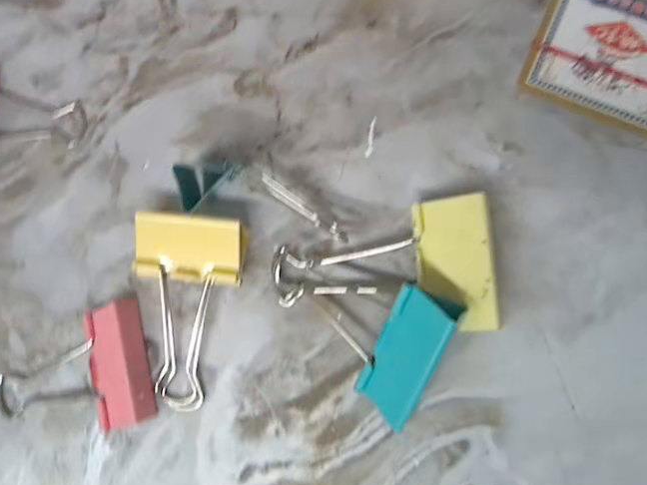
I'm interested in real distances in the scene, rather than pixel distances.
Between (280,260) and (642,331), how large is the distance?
148 millimetres

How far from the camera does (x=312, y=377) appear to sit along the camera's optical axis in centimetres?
30.3

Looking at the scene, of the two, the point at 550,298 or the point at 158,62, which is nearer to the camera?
the point at 550,298

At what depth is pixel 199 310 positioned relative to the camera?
312 millimetres

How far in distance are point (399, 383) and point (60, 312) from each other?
165 mm

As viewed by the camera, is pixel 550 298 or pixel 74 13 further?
pixel 74 13

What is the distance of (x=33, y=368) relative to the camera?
32.2 cm

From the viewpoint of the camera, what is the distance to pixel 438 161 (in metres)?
0.302

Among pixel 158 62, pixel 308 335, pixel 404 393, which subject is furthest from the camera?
pixel 158 62

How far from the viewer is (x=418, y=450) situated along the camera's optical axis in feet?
0.969

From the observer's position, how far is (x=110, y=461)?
1.027ft

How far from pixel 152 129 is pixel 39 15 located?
93mm

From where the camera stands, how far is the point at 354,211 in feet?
1.002

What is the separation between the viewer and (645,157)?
291 mm

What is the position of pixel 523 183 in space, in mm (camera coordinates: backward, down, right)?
(-297, -25, 83)

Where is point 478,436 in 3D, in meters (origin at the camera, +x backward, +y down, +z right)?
(-0.292, 0.071, 0.060)

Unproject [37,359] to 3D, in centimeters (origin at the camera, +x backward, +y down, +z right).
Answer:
(-32.2, 5.2, -14.1)

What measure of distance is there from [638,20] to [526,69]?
0.046 meters

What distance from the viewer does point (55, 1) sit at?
0.336 m

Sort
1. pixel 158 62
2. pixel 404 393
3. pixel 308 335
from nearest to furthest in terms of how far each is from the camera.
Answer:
pixel 404 393 → pixel 308 335 → pixel 158 62

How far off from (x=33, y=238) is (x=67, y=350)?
0.056 metres

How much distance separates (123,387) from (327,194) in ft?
0.400

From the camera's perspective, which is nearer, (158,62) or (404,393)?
(404,393)
